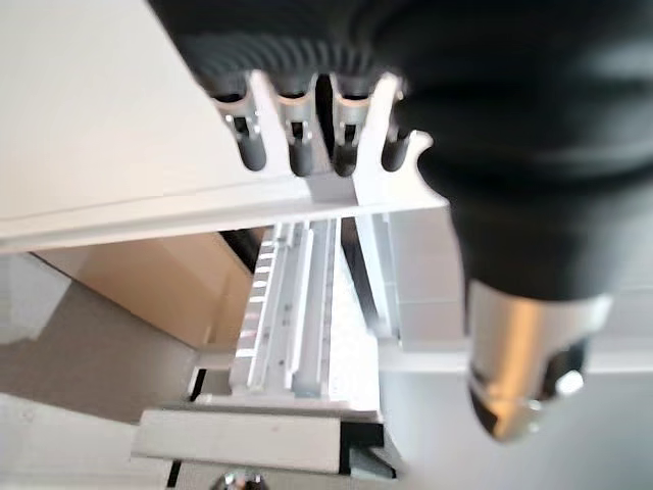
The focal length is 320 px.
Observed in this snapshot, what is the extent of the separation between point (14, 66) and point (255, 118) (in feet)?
1.413

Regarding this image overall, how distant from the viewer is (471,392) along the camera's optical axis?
10.7 cm

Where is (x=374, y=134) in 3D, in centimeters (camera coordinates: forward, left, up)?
(33.7, -4.4, 13.7)

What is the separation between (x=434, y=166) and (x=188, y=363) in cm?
123.9

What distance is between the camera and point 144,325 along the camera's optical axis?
1.011m

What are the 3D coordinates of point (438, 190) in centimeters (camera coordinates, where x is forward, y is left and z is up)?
(7.1, -2.3, 1.6)

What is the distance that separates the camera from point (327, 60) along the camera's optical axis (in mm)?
72

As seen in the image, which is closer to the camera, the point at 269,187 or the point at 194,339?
the point at 269,187

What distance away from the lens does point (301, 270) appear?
1.658ft

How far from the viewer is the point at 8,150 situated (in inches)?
18.27

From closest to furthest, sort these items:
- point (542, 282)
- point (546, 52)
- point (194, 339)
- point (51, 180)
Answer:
point (546, 52) < point (542, 282) < point (51, 180) < point (194, 339)

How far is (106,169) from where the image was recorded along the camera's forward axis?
1.540 feet

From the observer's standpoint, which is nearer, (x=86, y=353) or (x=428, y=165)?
(x=428, y=165)

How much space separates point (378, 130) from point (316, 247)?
9.65 inches

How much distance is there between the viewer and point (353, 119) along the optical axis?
139 millimetres

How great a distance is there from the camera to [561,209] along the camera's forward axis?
5.6 centimetres

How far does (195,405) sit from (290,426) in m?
0.114

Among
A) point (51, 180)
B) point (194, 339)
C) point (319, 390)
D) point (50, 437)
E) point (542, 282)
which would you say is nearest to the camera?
point (542, 282)

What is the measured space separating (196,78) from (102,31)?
0.340 meters

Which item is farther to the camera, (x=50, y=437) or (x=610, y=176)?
(x=50, y=437)

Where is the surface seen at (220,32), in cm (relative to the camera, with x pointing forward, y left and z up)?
(6.9, 2.4, 5.0)

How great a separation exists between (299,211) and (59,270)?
805mm

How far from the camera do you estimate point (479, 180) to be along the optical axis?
6.1cm
